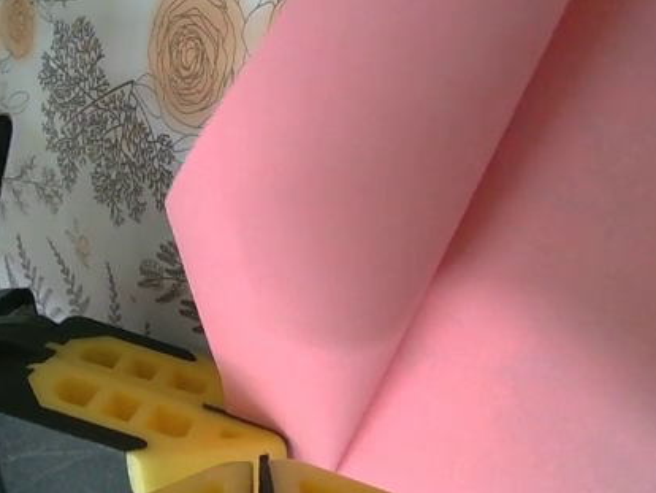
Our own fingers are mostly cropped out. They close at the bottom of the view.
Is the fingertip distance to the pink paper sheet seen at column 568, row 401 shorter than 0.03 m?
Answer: no
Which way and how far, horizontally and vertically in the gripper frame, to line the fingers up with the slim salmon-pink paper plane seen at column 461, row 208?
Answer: It's 38 mm right and 30 mm up.
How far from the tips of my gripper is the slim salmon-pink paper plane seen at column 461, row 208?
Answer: Estimated at 62 mm.
